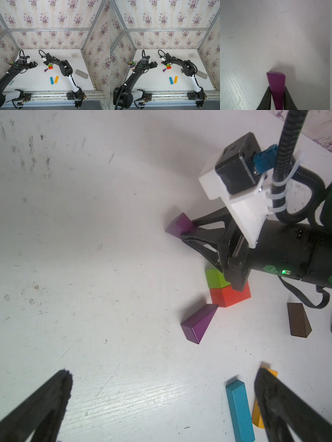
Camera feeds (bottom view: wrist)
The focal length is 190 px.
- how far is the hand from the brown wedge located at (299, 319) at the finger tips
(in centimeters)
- 39.6 centimeters
